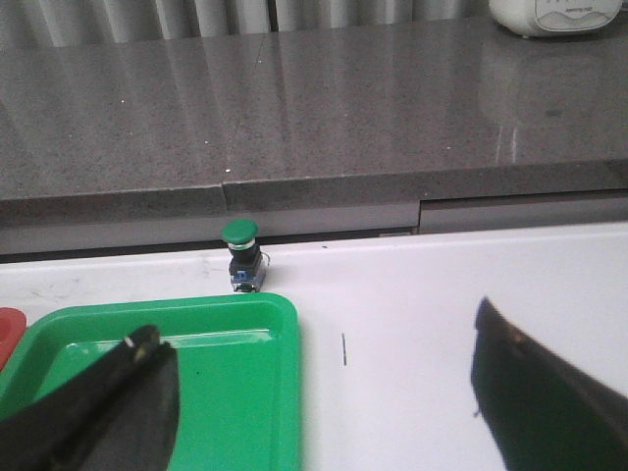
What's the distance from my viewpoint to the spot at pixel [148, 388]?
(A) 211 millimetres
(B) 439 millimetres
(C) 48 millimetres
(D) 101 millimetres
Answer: D
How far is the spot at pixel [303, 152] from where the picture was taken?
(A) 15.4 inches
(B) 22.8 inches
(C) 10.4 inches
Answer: B
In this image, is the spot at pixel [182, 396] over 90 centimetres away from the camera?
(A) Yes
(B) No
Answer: B
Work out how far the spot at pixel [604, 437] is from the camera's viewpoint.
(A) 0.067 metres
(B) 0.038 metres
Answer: A
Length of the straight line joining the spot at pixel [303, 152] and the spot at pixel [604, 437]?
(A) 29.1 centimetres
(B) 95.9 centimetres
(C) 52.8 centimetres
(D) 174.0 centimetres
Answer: C
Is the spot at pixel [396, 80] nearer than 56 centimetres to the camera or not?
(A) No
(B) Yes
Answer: A
